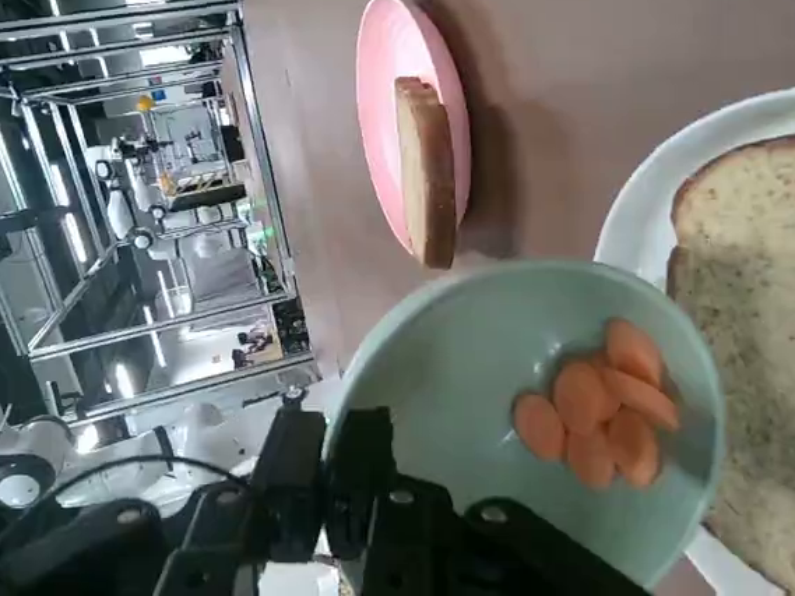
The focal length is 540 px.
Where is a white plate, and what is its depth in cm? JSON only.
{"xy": [637, 239], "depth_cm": 20.8}
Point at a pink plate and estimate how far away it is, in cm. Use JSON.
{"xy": [398, 41], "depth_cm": 40.9}
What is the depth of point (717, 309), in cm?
16.9
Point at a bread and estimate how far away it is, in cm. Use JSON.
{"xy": [741, 260], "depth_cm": 15.7}
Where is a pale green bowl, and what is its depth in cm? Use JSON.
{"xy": [477, 341], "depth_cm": 17.2}
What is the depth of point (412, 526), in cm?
9.3
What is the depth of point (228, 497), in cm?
10.4
